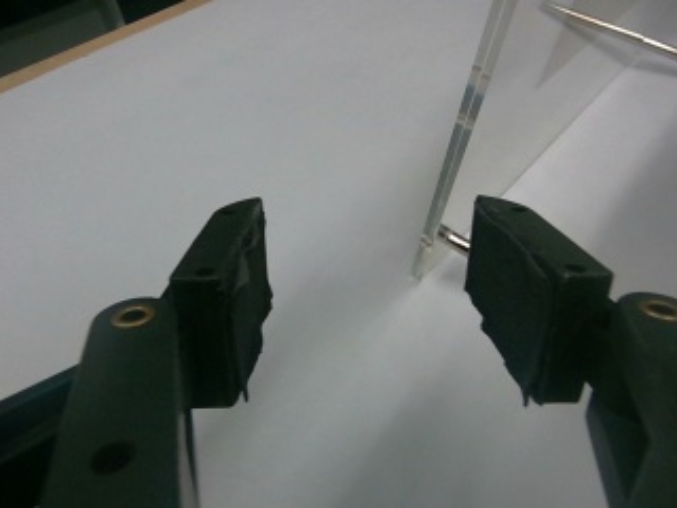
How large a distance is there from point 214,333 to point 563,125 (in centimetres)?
23.6

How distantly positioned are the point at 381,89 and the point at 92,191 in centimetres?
18.8

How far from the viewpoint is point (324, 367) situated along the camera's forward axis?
156 mm

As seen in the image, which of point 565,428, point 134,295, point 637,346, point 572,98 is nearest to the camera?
point 637,346

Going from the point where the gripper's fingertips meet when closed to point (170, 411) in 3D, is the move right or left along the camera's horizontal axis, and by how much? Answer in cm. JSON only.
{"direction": "left", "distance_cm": 2.5}

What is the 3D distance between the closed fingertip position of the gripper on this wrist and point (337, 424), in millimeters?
66

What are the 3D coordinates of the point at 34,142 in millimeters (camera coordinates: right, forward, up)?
(-194, 292, 71)

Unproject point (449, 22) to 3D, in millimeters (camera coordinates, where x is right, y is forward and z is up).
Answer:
(95, 392, 198)

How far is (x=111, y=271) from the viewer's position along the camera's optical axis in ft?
0.650

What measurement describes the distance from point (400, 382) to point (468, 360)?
0.024 meters

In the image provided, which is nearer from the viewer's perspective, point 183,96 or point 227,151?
point 227,151

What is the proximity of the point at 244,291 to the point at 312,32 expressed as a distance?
1.223 ft

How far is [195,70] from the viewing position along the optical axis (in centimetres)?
35.8

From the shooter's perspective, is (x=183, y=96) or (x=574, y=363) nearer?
(x=574, y=363)

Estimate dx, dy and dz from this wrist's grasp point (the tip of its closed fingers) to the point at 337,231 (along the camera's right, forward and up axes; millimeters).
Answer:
(-5, 98, 5)

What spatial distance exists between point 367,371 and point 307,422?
0.026 metres

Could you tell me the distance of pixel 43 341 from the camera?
173mm

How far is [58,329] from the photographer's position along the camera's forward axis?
0.177 m

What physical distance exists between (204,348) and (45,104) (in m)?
0.345

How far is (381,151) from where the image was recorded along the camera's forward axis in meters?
0.250

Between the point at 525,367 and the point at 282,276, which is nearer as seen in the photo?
the point at 525,367

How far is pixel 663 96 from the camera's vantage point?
27.1cm

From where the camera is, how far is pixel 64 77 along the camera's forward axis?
0.374 metres

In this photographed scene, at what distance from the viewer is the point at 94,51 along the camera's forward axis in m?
0.416

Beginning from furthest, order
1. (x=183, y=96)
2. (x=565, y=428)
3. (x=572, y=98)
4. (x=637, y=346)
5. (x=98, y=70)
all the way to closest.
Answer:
(x=98, y=70)
(x=183, y=96)
(x=572, y=98)
(x=565, y=428)
(x=637, y=346)

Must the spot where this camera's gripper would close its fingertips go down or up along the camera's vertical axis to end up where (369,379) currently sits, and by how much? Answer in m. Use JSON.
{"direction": "down", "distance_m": 0.046}

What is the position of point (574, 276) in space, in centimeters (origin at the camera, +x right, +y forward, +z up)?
(3.8, 7.3, -0.4)
